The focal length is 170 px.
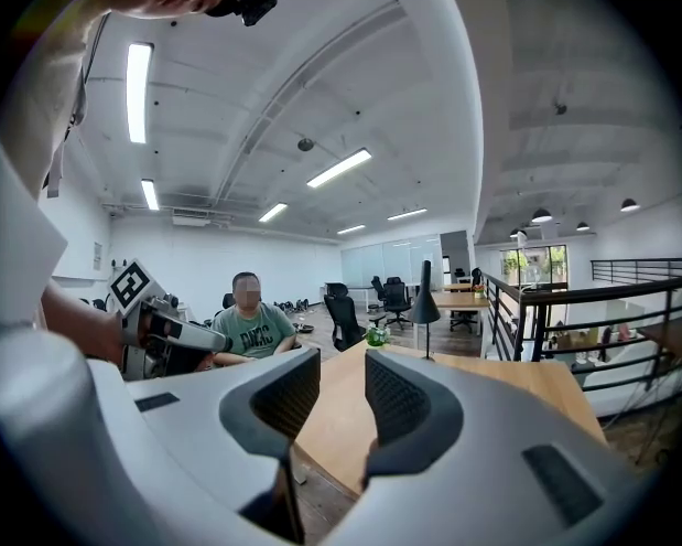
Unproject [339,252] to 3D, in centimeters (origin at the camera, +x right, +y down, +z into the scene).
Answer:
(-4.8, -89.3, 699.6)

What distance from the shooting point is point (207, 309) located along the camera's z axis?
386.0 cm

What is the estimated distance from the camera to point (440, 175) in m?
3.61

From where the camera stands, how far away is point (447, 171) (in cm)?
337.0

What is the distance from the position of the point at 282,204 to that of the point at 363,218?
3838 millimetres

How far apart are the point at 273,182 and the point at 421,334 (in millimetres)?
4867

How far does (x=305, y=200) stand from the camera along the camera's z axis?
16.289 ft

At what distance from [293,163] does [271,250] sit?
10.668 ft

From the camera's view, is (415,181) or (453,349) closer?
(453,349)

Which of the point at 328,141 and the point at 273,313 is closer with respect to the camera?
the point at 273,313

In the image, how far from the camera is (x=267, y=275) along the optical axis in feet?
17.64

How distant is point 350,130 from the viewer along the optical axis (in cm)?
234.9

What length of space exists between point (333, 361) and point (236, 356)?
0.64 m

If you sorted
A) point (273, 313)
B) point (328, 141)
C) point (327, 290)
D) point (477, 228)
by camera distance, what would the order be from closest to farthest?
1. point (273, 313)
2. point (327, 290)
3. point (328, 141)
4. point (477, 228)

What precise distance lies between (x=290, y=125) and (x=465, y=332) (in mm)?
4727

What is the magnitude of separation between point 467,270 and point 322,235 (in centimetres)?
555.0

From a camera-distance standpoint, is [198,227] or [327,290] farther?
[198,227]

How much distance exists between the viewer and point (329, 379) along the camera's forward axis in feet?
2.29

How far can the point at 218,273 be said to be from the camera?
425.6 centimetres

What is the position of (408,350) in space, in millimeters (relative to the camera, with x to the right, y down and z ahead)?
(409, 473, 916)

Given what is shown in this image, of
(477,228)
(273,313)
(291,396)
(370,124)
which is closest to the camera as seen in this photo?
(291,396)

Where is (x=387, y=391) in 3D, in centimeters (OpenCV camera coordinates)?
(2.4, 6.2, 7.4)

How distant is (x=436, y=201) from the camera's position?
4814 mm
